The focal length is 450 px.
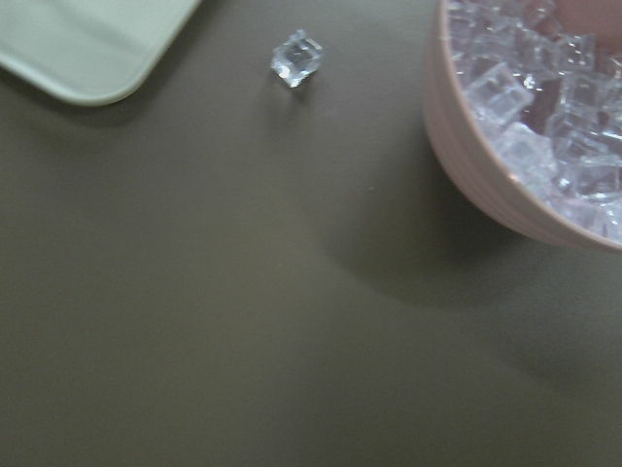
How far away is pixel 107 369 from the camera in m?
0.24

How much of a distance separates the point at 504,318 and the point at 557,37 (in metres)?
0.18

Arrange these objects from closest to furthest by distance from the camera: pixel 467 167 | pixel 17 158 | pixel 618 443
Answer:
pixel 467 167 < pixel 17 158 < pixel 618 443

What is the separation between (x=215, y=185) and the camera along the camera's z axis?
0.27 meters

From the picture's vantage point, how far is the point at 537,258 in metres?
0.31

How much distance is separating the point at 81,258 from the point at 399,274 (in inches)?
7.29

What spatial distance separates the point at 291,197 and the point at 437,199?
0.10 meters

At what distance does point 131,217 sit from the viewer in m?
0.26

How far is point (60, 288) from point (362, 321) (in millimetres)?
169

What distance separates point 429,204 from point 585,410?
0.17m

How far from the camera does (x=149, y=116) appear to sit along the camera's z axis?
0.27m

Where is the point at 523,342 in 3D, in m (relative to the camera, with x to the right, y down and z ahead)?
(0.137, 0.069, 0.292)

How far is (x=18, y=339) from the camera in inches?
9.14

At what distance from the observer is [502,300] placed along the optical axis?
0.29 meters

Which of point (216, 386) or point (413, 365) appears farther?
point (413, 365)

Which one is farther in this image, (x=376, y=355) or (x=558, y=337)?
(x=558, y=337)

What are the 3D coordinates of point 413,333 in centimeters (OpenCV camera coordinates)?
(6.3, 6.0, 27.8)

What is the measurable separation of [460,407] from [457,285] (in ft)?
0.24

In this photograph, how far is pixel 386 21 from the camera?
1.028 ft

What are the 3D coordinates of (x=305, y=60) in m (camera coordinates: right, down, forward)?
(-0.004, -0.115, 0.297)

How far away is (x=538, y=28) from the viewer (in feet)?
0.91

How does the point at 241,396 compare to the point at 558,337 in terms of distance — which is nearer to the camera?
the point at 241,396

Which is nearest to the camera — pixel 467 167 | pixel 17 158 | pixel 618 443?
pixel 467 167
